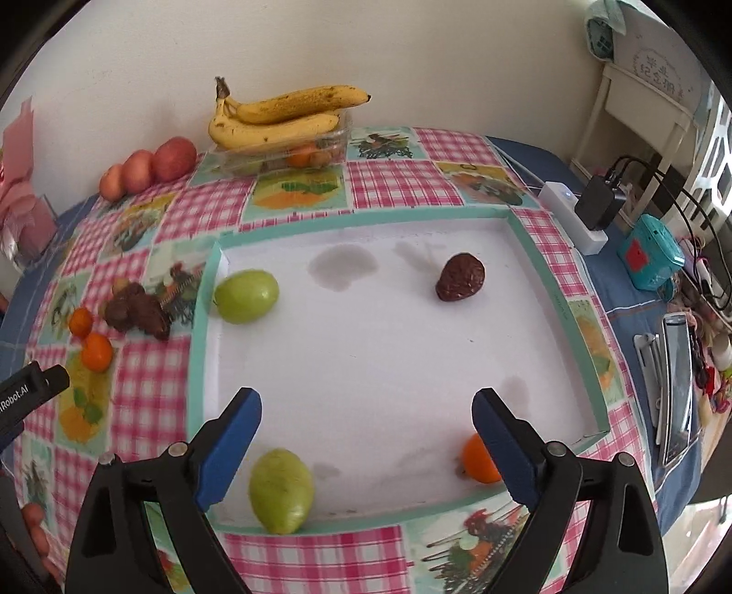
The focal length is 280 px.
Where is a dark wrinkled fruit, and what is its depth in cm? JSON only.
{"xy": [463, 273], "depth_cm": 20.1}
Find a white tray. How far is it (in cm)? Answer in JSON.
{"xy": [367, 372], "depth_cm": 19.2}
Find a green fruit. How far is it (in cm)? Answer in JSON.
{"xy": [280, 483], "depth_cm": 12.3}
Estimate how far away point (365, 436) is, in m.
0.17
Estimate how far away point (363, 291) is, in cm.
22.6
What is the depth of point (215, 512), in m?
0.14
